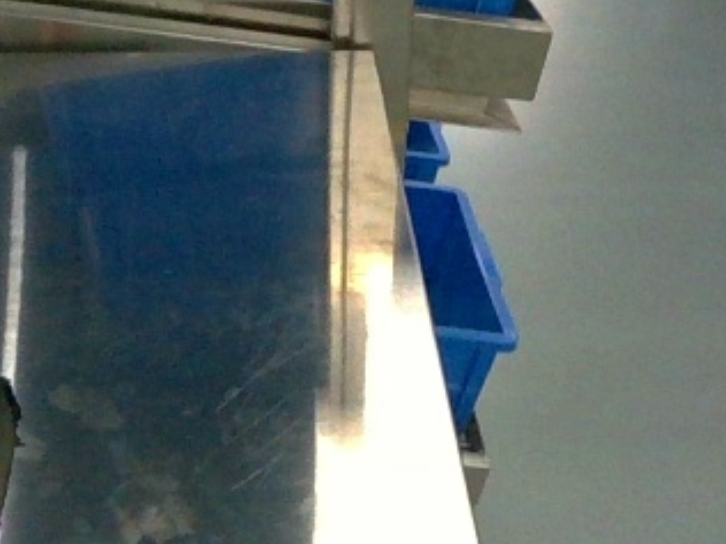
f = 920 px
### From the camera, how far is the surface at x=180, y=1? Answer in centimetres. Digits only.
75.3

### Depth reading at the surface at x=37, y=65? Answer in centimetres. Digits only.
69.4

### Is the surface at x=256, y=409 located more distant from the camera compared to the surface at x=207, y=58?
no

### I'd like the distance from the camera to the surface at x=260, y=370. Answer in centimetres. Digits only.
42.0

